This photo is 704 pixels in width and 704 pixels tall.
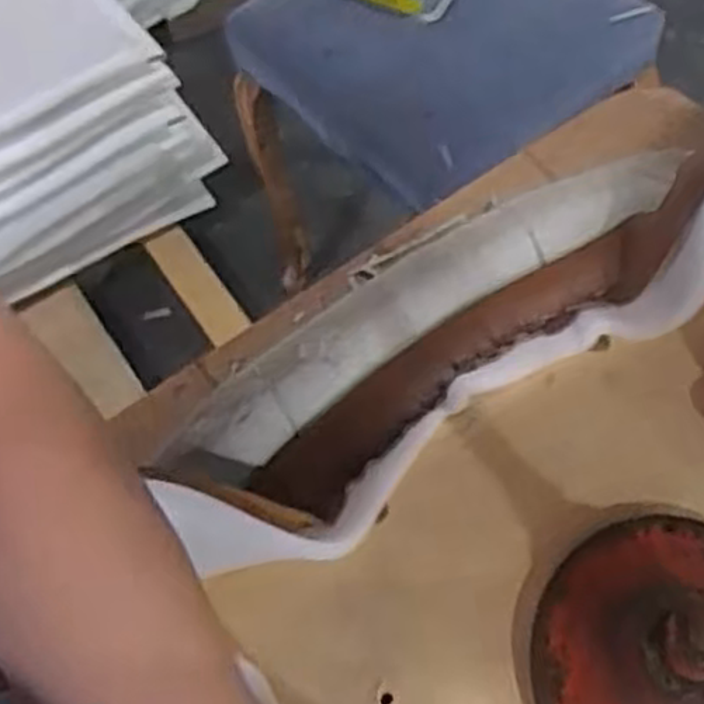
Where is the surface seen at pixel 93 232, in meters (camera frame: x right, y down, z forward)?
(-0.441, -0.214, 1.731)

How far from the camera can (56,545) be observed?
372 millimetres

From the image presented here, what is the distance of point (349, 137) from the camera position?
48.48 inches

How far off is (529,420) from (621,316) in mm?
91

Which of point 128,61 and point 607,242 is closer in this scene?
point 607,242

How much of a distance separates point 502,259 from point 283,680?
0.27 m

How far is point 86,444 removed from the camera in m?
0.37

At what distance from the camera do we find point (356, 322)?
1.946ft

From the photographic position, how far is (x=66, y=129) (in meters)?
1.60

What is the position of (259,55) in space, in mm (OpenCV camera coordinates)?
(-126, -410, 1318)

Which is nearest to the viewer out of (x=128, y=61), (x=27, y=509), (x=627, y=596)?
(x=27, y=509)

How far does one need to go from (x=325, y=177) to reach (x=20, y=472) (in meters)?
1.82

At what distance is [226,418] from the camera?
58.1 cm

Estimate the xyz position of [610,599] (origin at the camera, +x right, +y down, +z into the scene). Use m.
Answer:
(0.135, 0.125, 0.513)

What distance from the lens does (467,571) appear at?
1.798ft

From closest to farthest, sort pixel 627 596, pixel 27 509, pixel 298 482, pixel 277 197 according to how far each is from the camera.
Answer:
pixel 27 509 < pixel 627 596 < pixel 298 482 < pixel 277 197

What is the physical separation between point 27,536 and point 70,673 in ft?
0.17

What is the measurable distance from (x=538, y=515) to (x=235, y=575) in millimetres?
168

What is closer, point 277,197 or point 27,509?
point 27,509

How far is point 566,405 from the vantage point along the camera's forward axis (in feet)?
1.91

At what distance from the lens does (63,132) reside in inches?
62.99

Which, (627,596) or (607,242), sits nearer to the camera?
(627,596)

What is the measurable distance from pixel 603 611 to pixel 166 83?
1.33 meters
